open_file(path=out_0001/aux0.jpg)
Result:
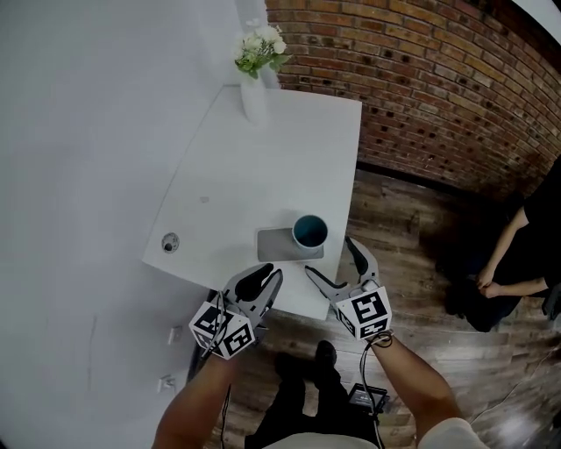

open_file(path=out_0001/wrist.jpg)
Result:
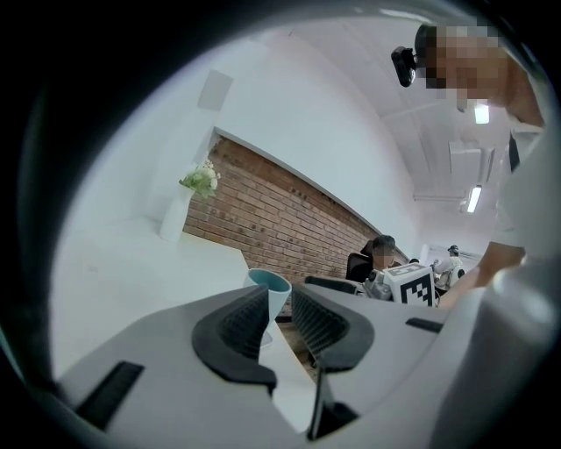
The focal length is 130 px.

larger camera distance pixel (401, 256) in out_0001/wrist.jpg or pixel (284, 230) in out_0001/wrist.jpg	pixel (401, 256) in out_0001/wrist.jpg
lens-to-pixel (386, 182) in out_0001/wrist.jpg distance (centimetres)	149.3
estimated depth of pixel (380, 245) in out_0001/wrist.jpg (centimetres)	83.9
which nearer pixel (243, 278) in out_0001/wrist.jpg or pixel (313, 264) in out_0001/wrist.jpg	pixel (243, 278) in out_0001/wrist.jpg
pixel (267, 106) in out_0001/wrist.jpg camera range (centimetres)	71.8
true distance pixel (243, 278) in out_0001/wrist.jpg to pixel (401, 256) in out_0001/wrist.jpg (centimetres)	336.2
